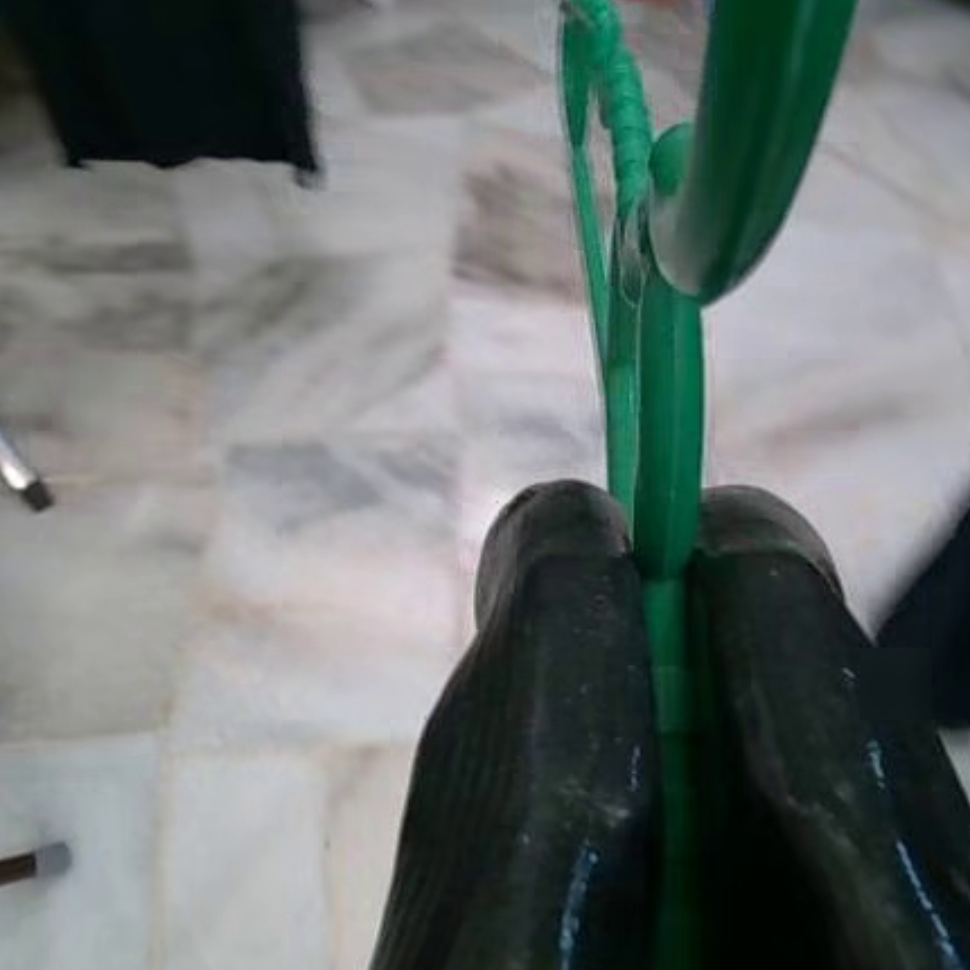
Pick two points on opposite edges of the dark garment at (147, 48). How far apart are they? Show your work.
Physical size ≈ 30.0 cm
Endpoints: (23, 48), (298, 48)
Size in pixels = 298 − 23 = 275 px
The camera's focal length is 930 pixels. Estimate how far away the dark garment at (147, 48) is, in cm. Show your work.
Distance from the camera = focal length × physical size ÷ size in pixels = 930 × 30.0 ÷ 275 = 101.5 cm
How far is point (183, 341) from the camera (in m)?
1.10
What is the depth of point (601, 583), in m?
0.07
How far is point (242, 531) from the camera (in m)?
0.95
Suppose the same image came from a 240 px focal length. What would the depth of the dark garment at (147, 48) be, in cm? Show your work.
Distance from the camera = focal length × physical size ÷ size in pixels = 240 × 30.0 ÷ 275 = 26.2 cm
